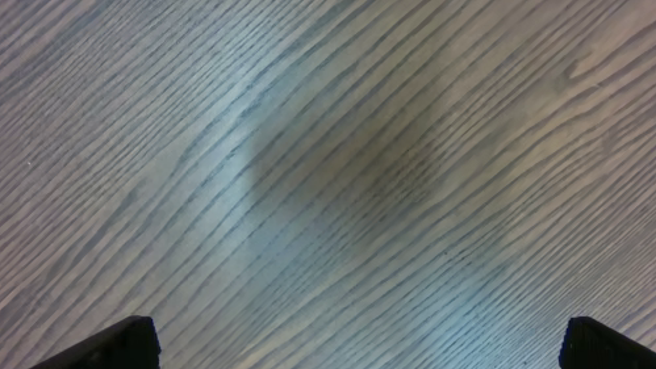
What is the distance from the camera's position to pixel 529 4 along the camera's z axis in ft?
0.81

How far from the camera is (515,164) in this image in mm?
262

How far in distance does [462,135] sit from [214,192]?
0.15 meters

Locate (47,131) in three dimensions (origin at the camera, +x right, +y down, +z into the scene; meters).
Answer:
(-0.159, -0.030, 0.250)

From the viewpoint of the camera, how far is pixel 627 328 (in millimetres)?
284

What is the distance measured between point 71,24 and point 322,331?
23.2 centimetres

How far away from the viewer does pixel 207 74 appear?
0.25 meters

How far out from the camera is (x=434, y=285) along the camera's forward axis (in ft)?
0.90

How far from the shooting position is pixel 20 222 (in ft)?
0.85

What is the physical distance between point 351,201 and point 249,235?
0.217 ft

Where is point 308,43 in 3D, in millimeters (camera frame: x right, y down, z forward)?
(-11, -81, 246)

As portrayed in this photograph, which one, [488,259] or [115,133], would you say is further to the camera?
[488,259]

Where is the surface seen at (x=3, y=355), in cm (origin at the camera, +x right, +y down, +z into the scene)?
(-19.9, 10.5, 27.2)

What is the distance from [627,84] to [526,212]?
10.1 cm

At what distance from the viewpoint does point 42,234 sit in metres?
0.26

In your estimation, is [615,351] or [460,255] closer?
[615,351]

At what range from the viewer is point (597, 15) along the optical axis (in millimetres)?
248

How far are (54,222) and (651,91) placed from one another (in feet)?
1.23

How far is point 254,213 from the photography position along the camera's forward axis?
0.26 metres

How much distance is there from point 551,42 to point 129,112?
0.829ft

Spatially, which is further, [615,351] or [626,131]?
[626,131]
